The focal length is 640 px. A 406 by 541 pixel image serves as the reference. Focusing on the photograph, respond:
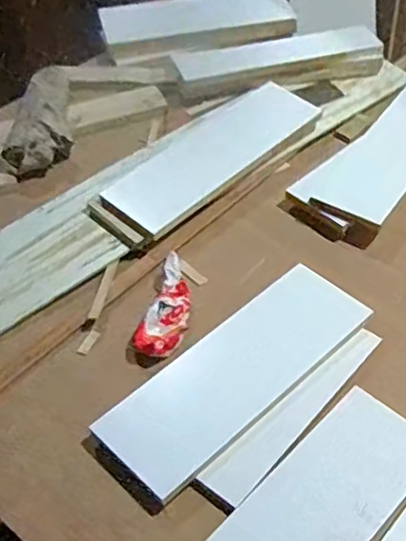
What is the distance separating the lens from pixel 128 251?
1.164 meters

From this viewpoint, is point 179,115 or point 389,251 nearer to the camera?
point 389,251

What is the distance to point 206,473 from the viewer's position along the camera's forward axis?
0.858m

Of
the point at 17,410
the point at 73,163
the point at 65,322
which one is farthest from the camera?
the point at 73,163

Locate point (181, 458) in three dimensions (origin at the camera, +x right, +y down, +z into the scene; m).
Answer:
(-0.031, 0.263, 0.867)

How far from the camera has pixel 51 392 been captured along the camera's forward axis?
0.993m

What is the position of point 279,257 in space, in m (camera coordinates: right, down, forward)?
(0.140, -0.022, 1.171)

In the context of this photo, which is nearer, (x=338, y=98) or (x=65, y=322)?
(x=65, y=322)

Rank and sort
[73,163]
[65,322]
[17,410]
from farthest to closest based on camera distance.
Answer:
[73,163] → [65,322] → [17,410]

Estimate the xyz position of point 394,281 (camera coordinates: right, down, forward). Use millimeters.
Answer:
(344, 19, 1134)

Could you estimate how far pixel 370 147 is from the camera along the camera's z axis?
1.298 m

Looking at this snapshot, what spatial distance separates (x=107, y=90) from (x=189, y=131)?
0.816 feet

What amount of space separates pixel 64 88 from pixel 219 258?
590 mm

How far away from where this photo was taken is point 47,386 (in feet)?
3.281

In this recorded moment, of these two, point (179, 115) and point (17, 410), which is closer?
point (17, 410)

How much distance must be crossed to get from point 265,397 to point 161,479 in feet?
0.641

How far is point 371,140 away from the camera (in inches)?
51.76

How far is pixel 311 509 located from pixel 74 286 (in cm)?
57.2

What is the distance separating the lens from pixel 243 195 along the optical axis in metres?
1.266

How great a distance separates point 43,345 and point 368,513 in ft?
1.907

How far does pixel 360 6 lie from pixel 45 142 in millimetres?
1113

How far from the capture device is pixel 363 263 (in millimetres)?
1166

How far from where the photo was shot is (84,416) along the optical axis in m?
0.963
